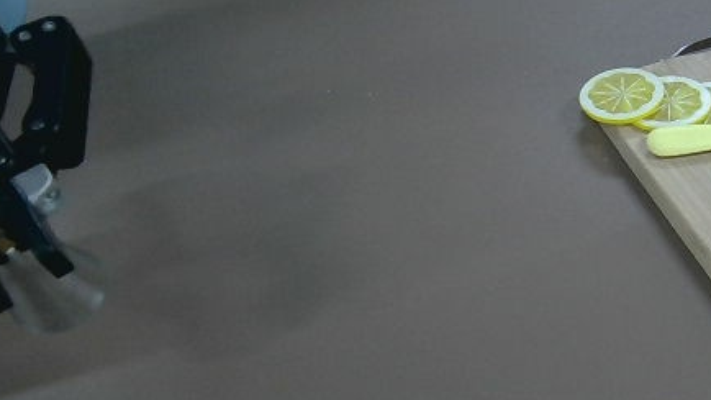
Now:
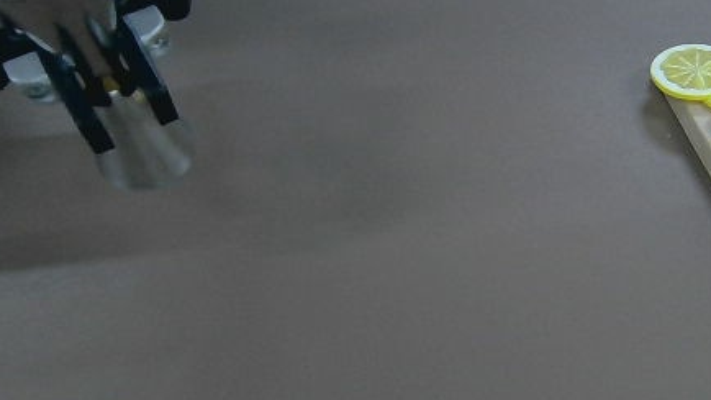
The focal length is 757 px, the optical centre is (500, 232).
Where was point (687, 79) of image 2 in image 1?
[614, 104]
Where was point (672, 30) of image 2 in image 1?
[597, 56]
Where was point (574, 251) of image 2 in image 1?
[528, 287]
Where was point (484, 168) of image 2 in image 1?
[433, 218]
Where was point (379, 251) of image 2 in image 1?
[342, 316]
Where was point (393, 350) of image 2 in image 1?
out of view
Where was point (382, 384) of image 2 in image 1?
out of view
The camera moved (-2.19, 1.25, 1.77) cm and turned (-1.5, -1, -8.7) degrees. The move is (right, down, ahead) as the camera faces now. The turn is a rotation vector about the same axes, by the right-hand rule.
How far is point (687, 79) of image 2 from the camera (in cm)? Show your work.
Match in image 1: (614, 104)
Lens distortion: small
Corrected for the turn = (614, 104) rotated by (1.5, 1, 8.7) degrees = (648, 103)
Disparity in x = 648 − 687 = -39 px
Pixels from centre = 648 − 500 = 148 px
Depth = (focal length × move right − pixels from centre × move ahead) / disparity = (757 × (-2.19) − 148 × 1.77) / (-39) = (-1657.83 − 261.96) / (-39) = -1919.79 / (-39) = 49.2 cm
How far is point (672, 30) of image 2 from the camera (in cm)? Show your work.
Match in image 1: (597, 56)
Lens distortion: small
Corrected for the turn = (597, 56) rotated by (1.5, 1, 8.7) degrees = (638, 52)
Disparity in x = 638 − 672 = -34 px
Pixels from centre = 638 − 500 = 138 px
Depth = (focal length × move right − pixels from centre × move ahead) / disparity = (757 × (-2.19) − 138 × 1.77) / (-34) = (-1657.83 − 244.26) / (-34) = -1902.09 / (-34) = 55.9 cm
